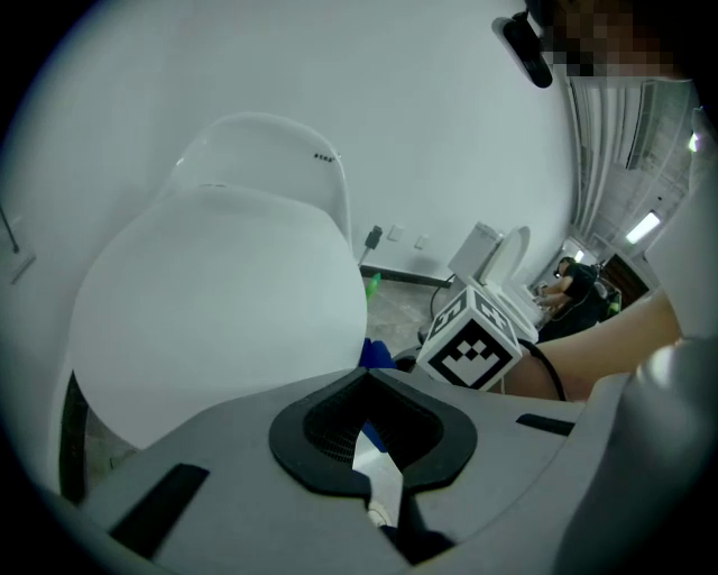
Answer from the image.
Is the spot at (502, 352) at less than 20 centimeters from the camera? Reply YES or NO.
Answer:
YES
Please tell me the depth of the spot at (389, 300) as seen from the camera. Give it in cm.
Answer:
107.4 centimeters
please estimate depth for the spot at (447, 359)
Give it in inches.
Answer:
4.7 inches
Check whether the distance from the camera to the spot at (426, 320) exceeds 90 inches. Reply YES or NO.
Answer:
NO
